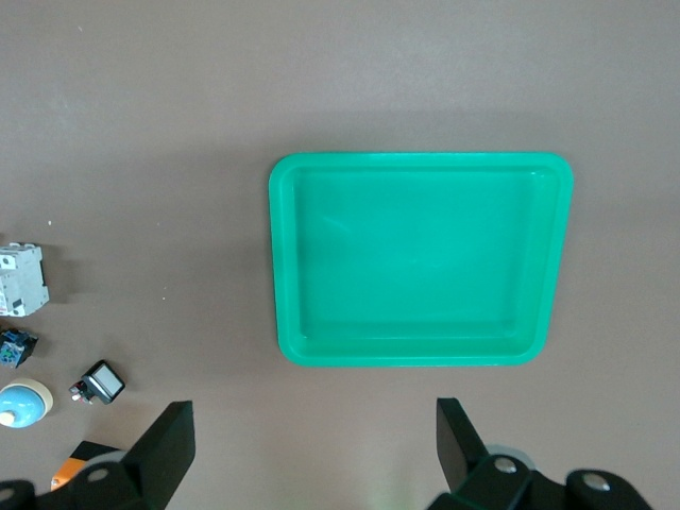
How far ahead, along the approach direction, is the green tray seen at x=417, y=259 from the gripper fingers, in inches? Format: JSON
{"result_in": 13.3}
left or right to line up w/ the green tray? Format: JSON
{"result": "right"}
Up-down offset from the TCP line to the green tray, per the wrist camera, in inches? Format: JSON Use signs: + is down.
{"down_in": -0.7}
